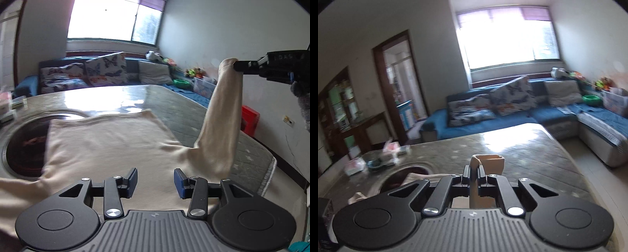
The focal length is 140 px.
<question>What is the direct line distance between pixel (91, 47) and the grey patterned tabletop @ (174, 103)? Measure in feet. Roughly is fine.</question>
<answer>8 ft</answer>
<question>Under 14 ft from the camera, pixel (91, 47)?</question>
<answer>yep</answer>
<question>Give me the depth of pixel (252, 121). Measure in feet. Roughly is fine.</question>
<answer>5 ft</answer>
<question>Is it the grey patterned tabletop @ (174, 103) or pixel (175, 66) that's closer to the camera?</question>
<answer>the grey patterned tabletop @ (174, 103)</answer>
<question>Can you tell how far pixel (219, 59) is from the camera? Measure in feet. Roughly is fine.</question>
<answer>6 ft</answer>
